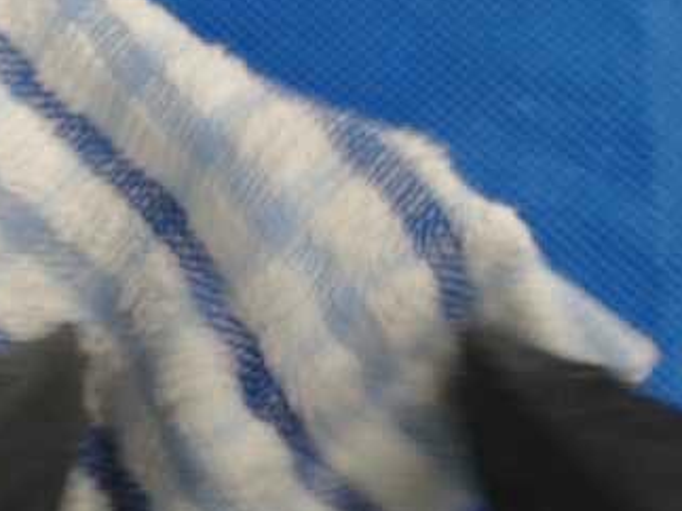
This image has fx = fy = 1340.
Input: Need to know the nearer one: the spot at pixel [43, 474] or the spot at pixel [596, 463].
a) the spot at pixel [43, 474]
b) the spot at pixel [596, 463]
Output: b)
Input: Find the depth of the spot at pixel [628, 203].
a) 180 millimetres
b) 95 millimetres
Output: a)
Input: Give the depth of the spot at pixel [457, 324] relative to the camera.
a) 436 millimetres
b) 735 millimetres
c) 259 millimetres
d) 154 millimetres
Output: d)
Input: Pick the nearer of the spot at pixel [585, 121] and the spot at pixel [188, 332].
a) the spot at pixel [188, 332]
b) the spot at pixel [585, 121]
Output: a)
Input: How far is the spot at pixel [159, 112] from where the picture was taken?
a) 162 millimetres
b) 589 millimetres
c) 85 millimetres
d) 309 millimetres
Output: a)
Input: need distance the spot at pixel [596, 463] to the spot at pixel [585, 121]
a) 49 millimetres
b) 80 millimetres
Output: b)
